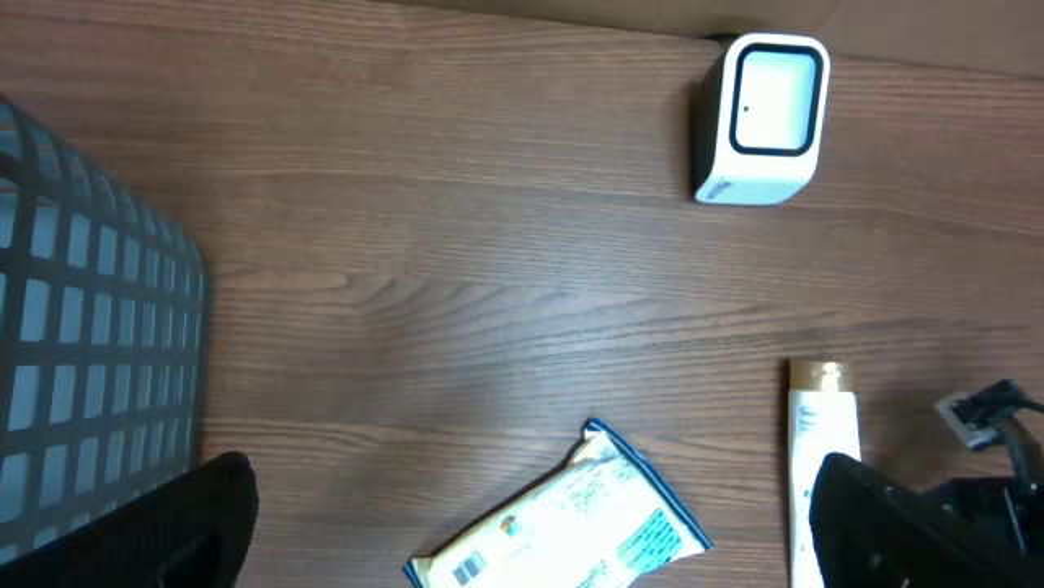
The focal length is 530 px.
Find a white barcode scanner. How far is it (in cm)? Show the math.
Position in the image: (759, 105)
Edges: (751, 203), (766, 32)
Apparent span = sqrt((766 - 751)**2 + (203 - 32)**2) = 172 px
Real span ~ 13.6 cm
Distance = focal length * real span / apparent span = 530 * 13.6 / 172 = 41.9 cm
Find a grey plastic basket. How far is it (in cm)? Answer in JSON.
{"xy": [103, 268], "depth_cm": 26.8}
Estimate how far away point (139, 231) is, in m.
0.304
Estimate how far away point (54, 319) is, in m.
0.232
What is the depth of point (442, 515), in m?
0.430
